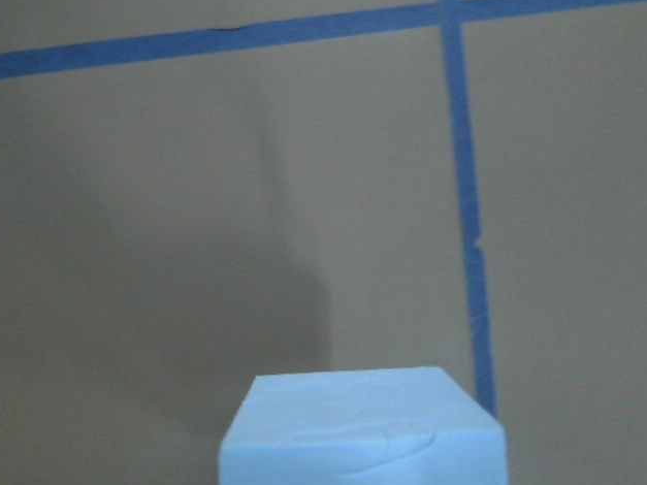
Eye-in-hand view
Estimate the distance from the camera to the cube at column 362, row 433. (in mm)
110 millimeters
Along the viewing direction, how far away is pixel column 507, row 212, in mm?
224 millimeters
depth of pixel column 535, row 55
(in mm)
221 millimeters
I need the actual distance from the cube at column 362, row 433 to pixel column 535, row 55, not the on-screen one. (in mm)
193 millimeters
